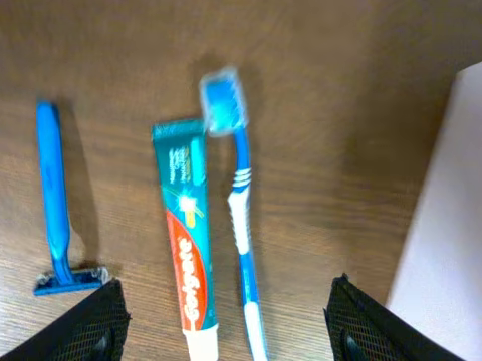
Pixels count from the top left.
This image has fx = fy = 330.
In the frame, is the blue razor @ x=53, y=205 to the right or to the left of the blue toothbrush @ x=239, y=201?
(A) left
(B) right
(A) left

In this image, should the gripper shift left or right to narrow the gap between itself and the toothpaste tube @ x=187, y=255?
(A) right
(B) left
(B) left

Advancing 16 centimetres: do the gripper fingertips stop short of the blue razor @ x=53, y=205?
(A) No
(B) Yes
(A) No

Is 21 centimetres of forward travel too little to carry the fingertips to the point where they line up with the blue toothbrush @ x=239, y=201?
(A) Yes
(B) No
(B) No

